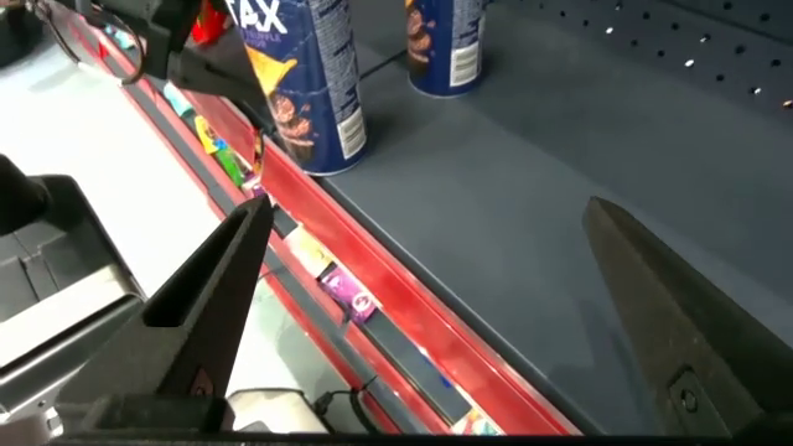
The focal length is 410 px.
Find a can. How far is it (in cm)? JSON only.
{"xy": [444, 20], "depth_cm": 28.3}
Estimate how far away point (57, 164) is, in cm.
159.8
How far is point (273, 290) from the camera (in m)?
1.192
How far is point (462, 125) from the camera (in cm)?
31.5
